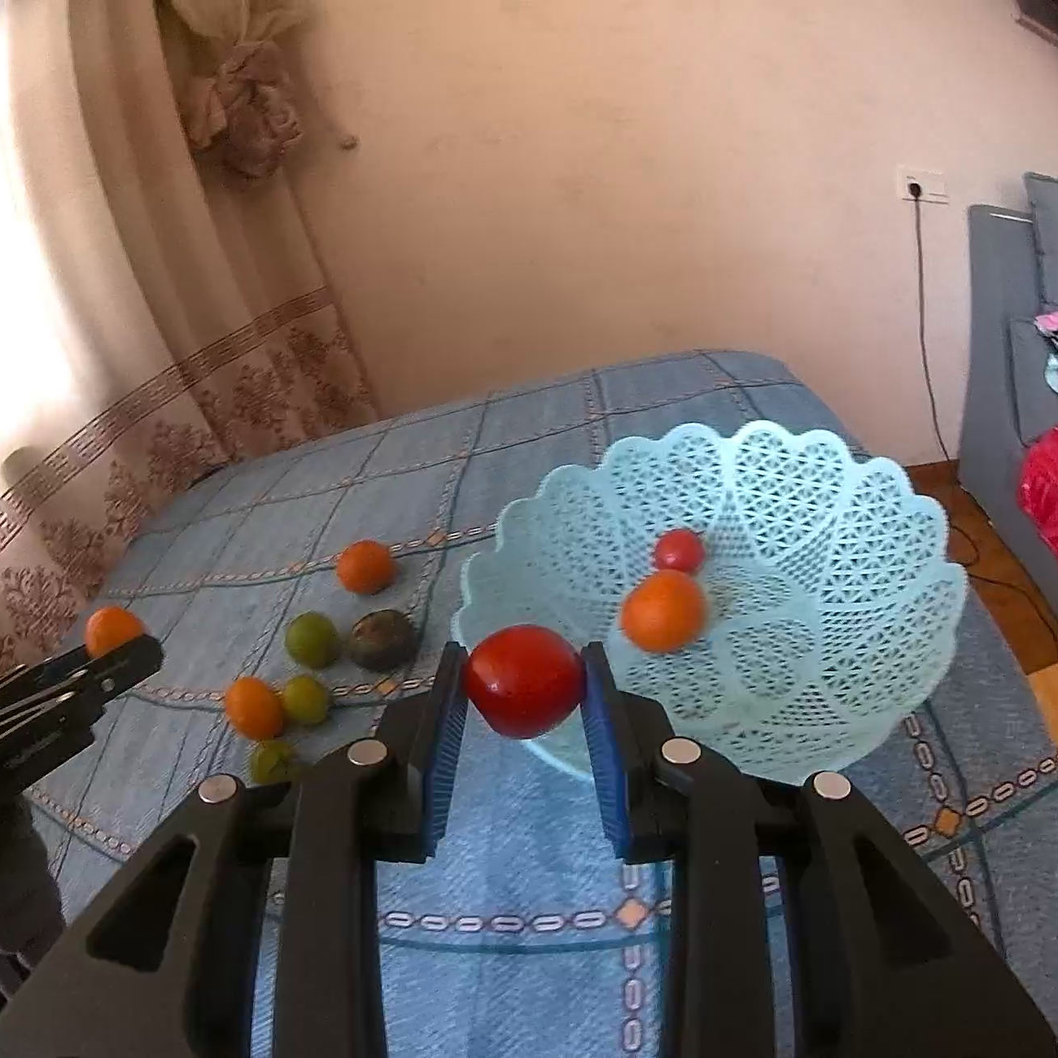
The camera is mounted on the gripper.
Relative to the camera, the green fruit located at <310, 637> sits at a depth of 0.281 metres.
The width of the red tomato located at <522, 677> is 0.026 metres.
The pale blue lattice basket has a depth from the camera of 0.212 metres.
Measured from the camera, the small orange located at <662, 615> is 0.205 metres away.
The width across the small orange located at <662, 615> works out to 0.038 metres.
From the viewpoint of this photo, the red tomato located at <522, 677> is 0.107 metres away.
